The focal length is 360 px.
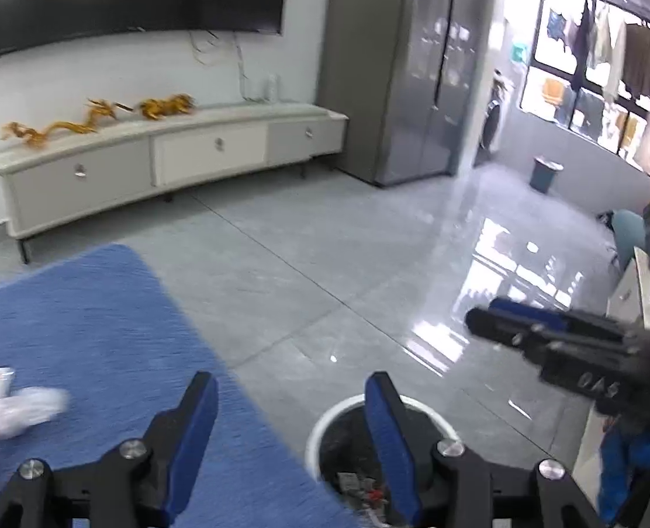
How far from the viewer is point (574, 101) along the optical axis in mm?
2780

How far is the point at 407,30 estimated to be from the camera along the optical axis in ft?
5.057

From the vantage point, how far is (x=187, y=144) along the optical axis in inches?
53.92

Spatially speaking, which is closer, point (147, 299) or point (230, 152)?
point (147, 299)

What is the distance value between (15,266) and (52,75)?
0.780 m

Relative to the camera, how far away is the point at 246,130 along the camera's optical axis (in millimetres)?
1554

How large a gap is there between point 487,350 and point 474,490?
3.706 feet

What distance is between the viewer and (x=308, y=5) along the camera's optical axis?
1.704 m

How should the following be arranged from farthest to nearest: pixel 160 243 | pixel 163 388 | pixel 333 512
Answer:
pixel 160 243
pixel 163 388
pixel 333 512

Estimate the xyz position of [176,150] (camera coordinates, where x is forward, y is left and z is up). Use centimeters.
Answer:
(134.0, 59.9, 47.7)

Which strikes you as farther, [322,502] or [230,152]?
[230,152]

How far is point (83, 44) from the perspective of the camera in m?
1.007

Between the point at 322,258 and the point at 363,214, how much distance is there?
1.626ft

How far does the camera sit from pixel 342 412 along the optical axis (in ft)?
1.659

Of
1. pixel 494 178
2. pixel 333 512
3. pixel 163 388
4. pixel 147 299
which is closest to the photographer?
pixel 333 512

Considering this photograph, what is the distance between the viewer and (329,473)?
1.780ft

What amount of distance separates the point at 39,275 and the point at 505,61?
12.185 feet

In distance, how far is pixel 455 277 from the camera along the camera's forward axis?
1.390m

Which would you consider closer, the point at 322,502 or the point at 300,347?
the point at 322,502

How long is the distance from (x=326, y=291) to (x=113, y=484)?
3.666 ft

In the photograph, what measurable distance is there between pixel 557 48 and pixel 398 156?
2702 millimetres

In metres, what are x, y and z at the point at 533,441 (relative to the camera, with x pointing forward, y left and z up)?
(0.770, -0.583, -0.466)

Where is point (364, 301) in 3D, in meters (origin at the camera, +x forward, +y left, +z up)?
(1.160, -0.129, -0.119)
